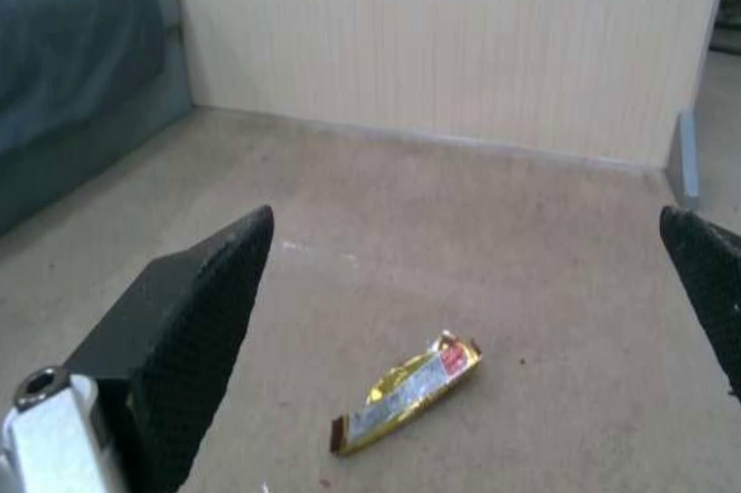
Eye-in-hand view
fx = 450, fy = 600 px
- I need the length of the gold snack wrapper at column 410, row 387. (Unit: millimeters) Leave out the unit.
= 196
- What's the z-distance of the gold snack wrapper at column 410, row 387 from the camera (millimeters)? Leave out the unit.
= 513
